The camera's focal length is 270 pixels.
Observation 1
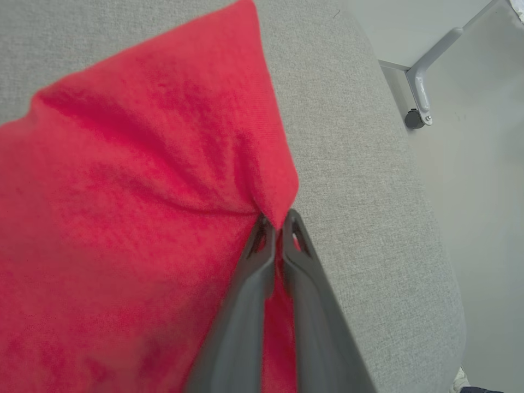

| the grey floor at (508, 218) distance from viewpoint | 1037 mm |
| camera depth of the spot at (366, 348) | 196 mm |
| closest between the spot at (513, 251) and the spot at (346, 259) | The spot at (346, 259) |
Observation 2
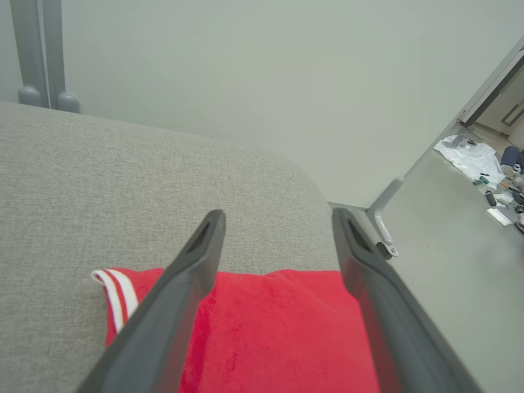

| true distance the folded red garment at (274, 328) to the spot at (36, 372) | 144 mm |
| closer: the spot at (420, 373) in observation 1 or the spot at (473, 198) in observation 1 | The spot at (420, 373) in observation 1 |
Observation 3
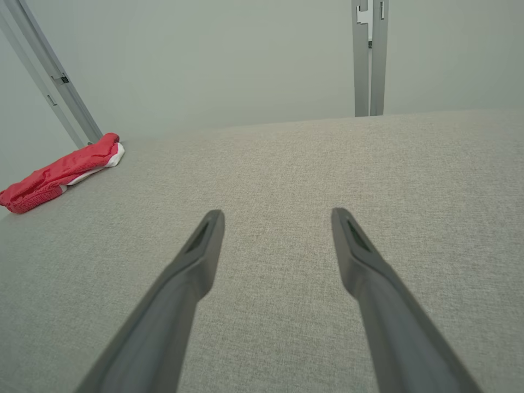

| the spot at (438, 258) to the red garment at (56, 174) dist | 555 mm |
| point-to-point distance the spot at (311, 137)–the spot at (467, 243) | 258 mm |
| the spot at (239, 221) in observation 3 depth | 290 mm |
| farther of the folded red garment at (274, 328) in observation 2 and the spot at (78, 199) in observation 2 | The spot at (78, 199) in observation 2 |
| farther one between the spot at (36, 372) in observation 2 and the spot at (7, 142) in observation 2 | The spot at (7, 142) in observation 2 |
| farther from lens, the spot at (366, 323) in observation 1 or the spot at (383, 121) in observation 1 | The spot at (383, 121) in observation 1 |
